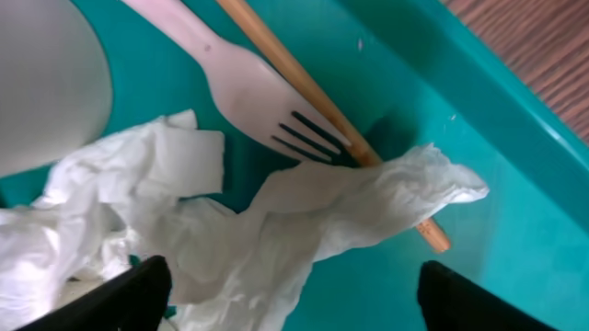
(1) Euclidean distance to the gripper's fingertips: which is larger, that of the white fork at pixel column 245, row 87 or that of the teal tray at pixel column 487, row 157? Name the object.
Solution: The teal tray.
(2) In image coordinates, must the teal tray at pixel column 487, row 157 move up or down to reach the crumpled white napkin at pixel column 275, row 229?
Solution: Down.
(3) Across the image, toward the crumpled white napkin at pixel column 275, row 229, which way does the teal tray at pixel column 487, row 157 need to go? Left or right?
Solution: Left.
(4) If the teal tray at pixel column 487, row 157 stays put, which way does the wooden stick at pixel column 286, row 68 go to reach it, right or left?
Solution: Right.
